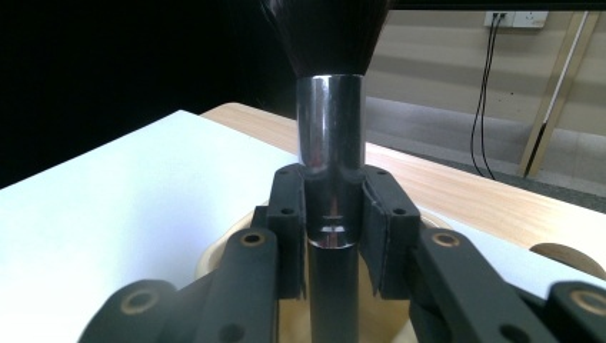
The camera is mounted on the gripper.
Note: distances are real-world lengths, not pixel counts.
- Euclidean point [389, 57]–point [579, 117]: 71.7 centimeters.
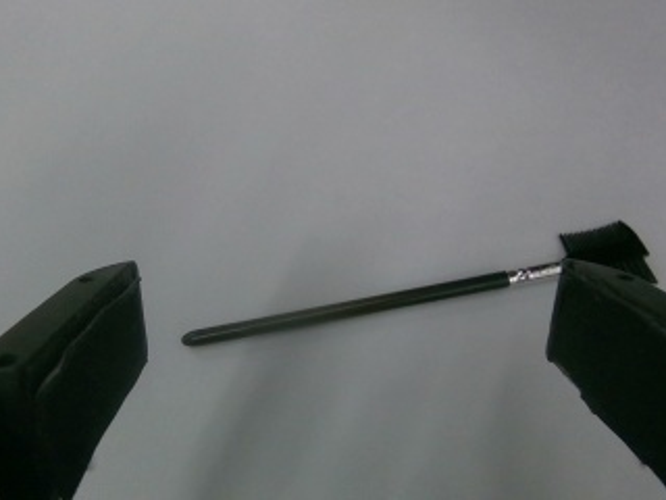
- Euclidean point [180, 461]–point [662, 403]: 13.3 centimeters.
